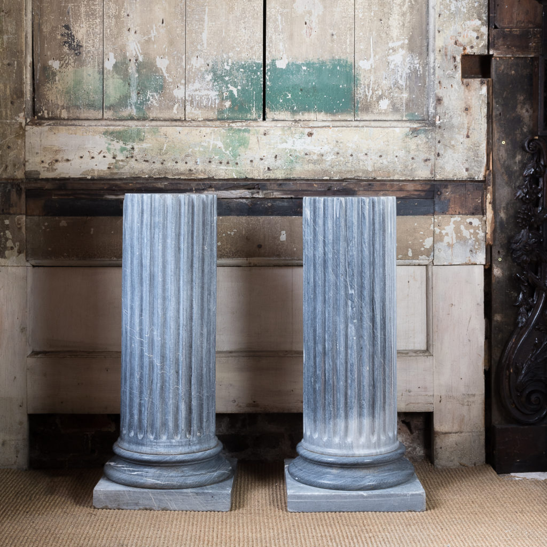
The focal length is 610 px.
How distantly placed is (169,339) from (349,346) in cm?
74

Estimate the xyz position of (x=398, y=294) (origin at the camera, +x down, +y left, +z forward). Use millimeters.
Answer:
(100, -609, 2986)

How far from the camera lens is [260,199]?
2957 mm

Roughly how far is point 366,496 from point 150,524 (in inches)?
33.3

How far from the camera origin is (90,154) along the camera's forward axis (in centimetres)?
292

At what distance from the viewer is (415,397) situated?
297cm

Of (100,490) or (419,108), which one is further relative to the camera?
(419,108)

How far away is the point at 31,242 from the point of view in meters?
2.93

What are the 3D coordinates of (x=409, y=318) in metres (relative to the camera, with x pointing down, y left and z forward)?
(0.22, -0.66, 3.00)

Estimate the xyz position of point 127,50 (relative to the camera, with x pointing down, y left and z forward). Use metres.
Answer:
(-1.07, 0.70, 2.94)

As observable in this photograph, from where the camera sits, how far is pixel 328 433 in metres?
2.51

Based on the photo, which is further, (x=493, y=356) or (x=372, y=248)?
(x=493, y=356)

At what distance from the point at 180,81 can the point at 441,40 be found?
4.15ft

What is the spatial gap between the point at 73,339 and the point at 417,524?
1754 mm

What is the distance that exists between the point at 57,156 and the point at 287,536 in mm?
1983

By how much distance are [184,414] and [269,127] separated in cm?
139

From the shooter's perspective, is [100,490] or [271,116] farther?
[271,116]

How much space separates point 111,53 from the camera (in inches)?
116

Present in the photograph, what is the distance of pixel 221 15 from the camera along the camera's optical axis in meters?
2.94

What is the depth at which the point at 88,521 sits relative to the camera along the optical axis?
2355 mm

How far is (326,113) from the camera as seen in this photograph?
2.98 m
